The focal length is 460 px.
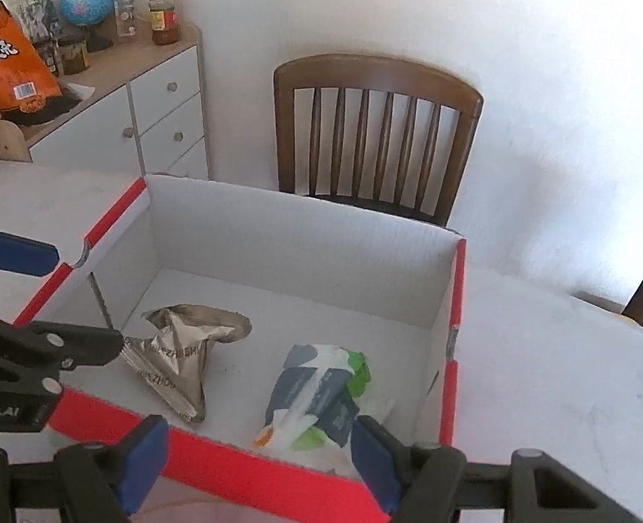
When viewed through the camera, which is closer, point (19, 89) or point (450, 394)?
point (450, 394)

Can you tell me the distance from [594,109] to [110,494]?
1.113 metres

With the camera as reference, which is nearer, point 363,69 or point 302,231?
point 302,231

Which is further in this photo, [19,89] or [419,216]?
[419,216]

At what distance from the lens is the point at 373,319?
1.361 feet

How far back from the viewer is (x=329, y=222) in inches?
14.42

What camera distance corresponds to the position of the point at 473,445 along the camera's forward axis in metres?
0.330

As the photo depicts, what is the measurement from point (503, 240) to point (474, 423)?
918 millimetres

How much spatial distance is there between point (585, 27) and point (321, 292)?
85.2 cm

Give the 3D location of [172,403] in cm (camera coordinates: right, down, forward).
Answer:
(-11.1, 10.6, 32.3)

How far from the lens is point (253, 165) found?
1.259 metres

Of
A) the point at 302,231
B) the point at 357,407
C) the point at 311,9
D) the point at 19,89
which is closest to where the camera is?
the point at 357,407

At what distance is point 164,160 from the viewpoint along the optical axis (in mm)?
1030

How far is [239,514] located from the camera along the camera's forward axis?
10.90 inches

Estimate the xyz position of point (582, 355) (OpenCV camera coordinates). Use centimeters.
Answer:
(26.4, 8.5, 40.4)

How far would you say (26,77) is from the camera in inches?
22.88

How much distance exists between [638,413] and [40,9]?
1.306m

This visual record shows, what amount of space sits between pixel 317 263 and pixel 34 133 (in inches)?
21.69

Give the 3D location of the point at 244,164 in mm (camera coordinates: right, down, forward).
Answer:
(-206, -272, 1257)

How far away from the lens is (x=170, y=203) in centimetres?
39.1

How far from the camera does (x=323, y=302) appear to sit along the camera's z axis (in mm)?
423

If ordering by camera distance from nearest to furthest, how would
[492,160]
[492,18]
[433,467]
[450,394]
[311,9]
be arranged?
1. [433,467]
2. [450,394]
3. [492,18]
4. [311,9]
5. [492,160]

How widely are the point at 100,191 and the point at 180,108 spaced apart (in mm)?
570
